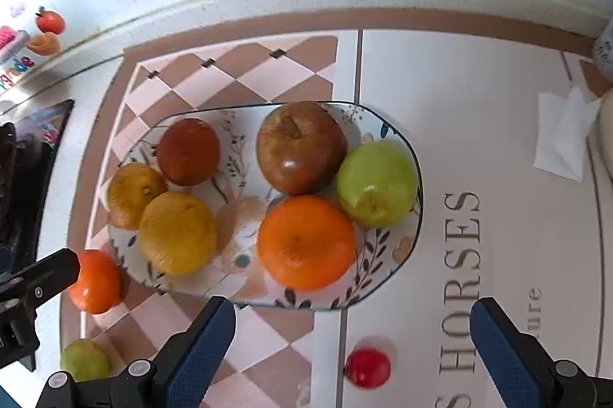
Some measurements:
Suppose the white tissue stays put and the brown apple at pixel (x=301, y=149) is blown toward it. Would the brown apple at pixel (x=301, y=149) drift to the right in the photo? Answer: yes
If you spun the picture half a turn, which of the white tissue or the bright orange at pixel (x=307, y=242) would sit lower in the frame? Answer: the white tissue
Which of the white tissue or the brown apple at pixel (x=301, y=149) would a right-to-left scan of the image pass over second? Answer: the brown apple
